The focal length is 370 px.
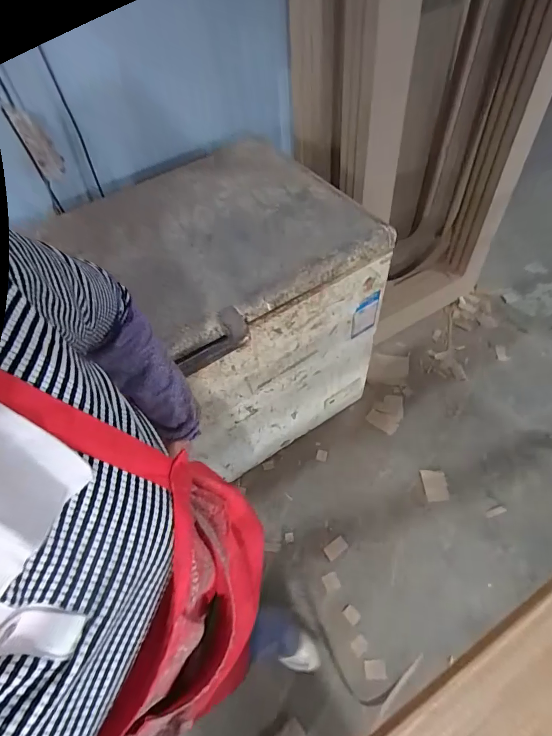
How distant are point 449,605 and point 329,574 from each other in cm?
38.3

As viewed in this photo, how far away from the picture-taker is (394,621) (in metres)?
1.18

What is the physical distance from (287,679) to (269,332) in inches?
42.01

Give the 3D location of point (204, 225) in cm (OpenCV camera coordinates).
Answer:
(-20.1, -39.9, 103.4)

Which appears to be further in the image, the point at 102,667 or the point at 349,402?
the point at 349,402

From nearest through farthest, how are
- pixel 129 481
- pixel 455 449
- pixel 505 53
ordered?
pixel 129 481, pixel 505 53, pixel 455 449

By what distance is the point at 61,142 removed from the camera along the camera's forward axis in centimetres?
120.4

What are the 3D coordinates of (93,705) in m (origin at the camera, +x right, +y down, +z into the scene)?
(-0.105, 0.195, 0.212)

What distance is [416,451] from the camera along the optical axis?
150.1 centimetres

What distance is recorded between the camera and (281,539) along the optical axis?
1333mm

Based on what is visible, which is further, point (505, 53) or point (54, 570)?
point (505, 53)

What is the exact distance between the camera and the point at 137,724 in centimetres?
39.4

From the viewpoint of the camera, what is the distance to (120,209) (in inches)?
47.17

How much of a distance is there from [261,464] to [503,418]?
1044 millimetres

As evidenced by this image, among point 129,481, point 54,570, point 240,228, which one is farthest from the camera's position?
point 240,228

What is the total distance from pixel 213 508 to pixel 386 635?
96.7cm

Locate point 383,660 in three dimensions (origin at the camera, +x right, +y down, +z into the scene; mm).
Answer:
(331, 904, 1137)

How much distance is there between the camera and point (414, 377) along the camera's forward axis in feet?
5.61

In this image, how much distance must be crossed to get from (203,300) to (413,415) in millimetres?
1097

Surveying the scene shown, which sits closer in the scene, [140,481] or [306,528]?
[140,481]

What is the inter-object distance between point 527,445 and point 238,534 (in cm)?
135.7

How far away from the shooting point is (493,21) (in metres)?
1.04

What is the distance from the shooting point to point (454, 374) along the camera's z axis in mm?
1706
